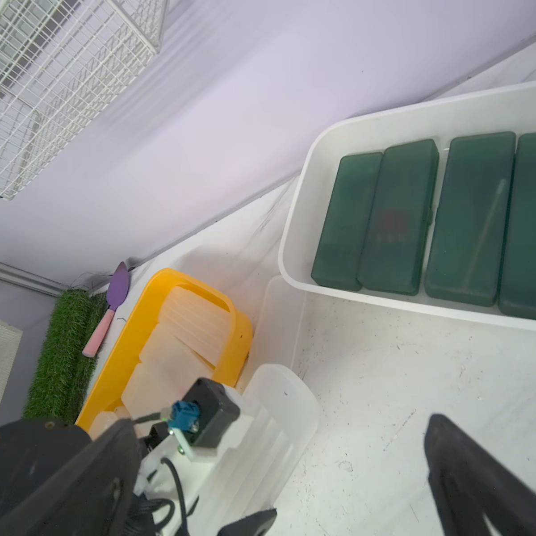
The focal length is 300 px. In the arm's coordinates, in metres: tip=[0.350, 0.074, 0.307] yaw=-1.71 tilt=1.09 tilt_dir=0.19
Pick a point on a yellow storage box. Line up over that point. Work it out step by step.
Yellow storage box: pixel (243, 331)
Going straight down, the gripper lands at: (427, 447)
Offset right in the picture ~ -0.212 m
Offset up in the picture ~ 0.138 m
Picture right, in the arm's axes = (cos(yaw), sin(yaw)) = (cos(-1.71), sin(-1.71)) = (-0.139, -0.990)
Picture up, in the arm's axes = (-sin(yaw), cos(yaw)) = (0.990, -0.139)
Move = offset right * picture right + offset up * picture up = -0.212 * (-0.139, -0.990) + 0.138 * (0.990, -0.139) = (0.166, 0.191) m
Target = tip + move = (0.350, 0.074) + (0.166, 0.191) = (0.516, 0.265) m
Length of the move = sqrt(0.166**2 + 0.191**2) = 0.253 m
Lined up already (within 0.02 m)? 0.253 >= 0.02, so no
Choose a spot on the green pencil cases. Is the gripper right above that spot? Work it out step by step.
Green pencil cases: pixel (466, 218)
Going straight down, the gripper lands at: (427, 447)
Offset right in the picture ~ 0.095 m
Offset up in the picture ~ 0.210 m
Picture right, in the arm's axes = (cos(yaw), sin(yaw)) = (cos(-1.71), sin(-1.71)) = (-0.139, -0.990)
Picture up, in the arm's axes = (-sin(yaw), cos(yaw)) = (0.990, -0.139)
Move = offset right * picture right + offset up * picture up = 0.095 * (-0.139, -0.990) + 0.210 * (0.990, -0.139) = (0.195, -0.123) m
Target = tip + move = (0.350, 0.074) + (0.195, -0.123) = (0.545, -0.049) m
Length of the move = sqrt(0.195**2 + (-0.123)**2) = 0.231 m
Lined up (within 0.02 m)? 0.231 >= 0.02, so no
